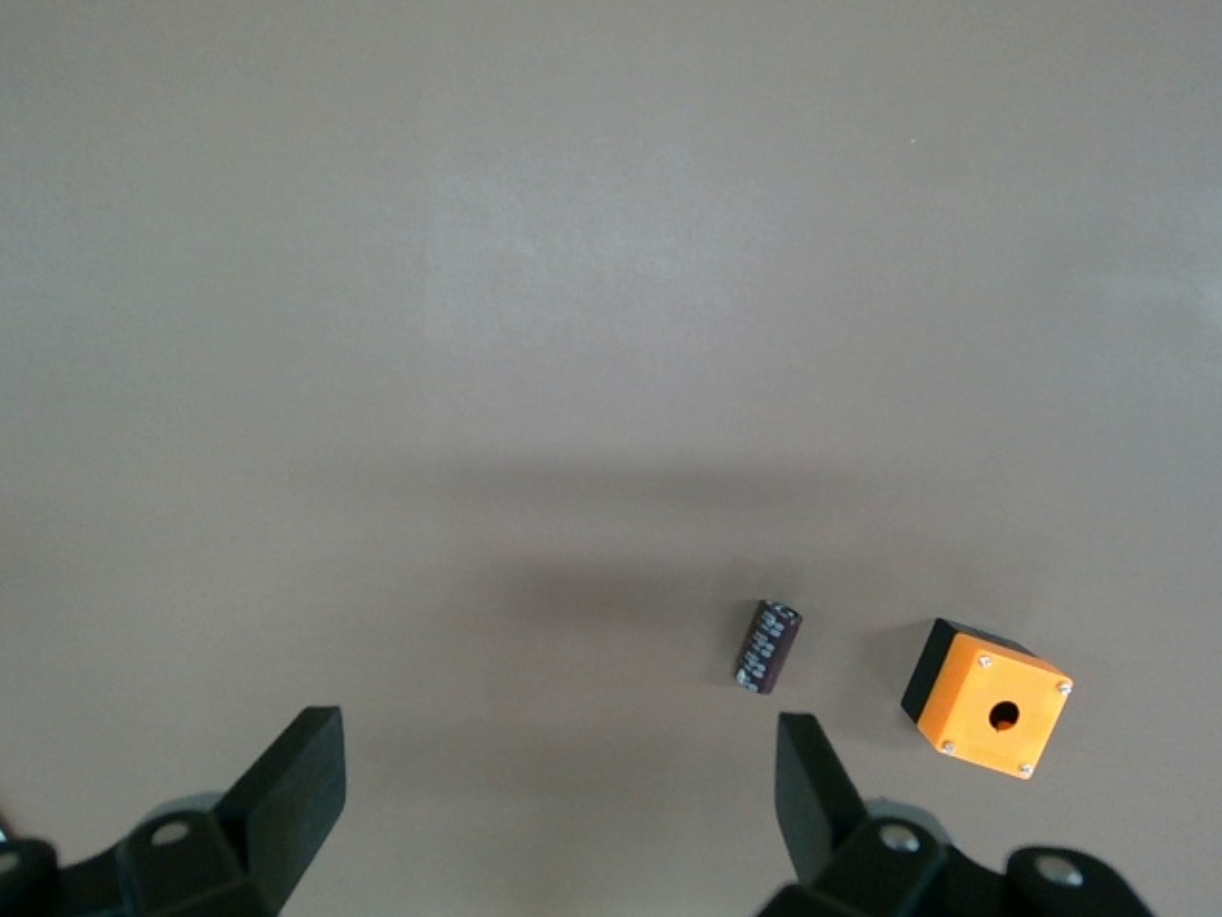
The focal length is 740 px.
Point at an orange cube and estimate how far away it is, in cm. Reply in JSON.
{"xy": [988, 696], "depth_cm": 49.7}
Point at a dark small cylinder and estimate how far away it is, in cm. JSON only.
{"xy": [768, 646], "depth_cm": 52.6}
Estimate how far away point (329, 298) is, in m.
0.507
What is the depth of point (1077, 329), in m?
0.519
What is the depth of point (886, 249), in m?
0.508
